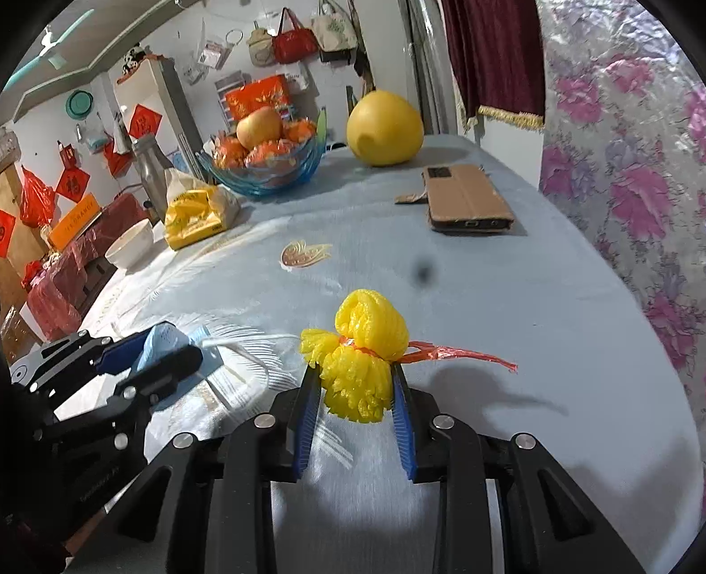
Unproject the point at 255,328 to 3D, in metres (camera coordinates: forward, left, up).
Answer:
(0.220, 0.083, -0.034)

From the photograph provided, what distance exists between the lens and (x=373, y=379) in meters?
0.10

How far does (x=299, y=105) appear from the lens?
1814 millimetres

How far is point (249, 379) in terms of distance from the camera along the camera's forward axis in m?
0.18

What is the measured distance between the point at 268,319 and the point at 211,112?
251.9 centimetres

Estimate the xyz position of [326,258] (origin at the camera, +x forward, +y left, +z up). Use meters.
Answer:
(0.269, 0.026, 0.028)

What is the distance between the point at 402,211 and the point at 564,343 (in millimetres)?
221

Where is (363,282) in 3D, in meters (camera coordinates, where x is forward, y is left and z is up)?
(0.233, -0.009, 0.004)

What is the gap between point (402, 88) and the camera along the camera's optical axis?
1.69 m

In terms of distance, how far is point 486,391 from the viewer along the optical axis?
14.0 centimetres

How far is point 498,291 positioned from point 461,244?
0.217ft

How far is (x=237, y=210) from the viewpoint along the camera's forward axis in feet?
1.39

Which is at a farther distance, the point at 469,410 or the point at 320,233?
the point at 320,233

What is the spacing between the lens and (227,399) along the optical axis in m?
0.17

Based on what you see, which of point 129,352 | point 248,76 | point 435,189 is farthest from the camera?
point 248,76

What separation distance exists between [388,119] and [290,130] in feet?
0.52

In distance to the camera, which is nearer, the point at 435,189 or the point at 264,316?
the point at 264,316

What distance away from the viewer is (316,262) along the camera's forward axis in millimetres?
268

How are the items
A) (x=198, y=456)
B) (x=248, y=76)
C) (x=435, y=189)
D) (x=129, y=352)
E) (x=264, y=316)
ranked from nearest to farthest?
(x=198, y=456)
(x=129, y=352)
(x=264, y=316)
(x=435, y=189)
(x=248, y=76)

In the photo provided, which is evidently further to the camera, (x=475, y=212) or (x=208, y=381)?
(x=475, y=212)

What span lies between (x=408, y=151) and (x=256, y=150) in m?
0.24

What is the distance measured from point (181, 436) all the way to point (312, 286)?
0.19 meters

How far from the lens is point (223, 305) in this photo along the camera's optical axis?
253 millimetres
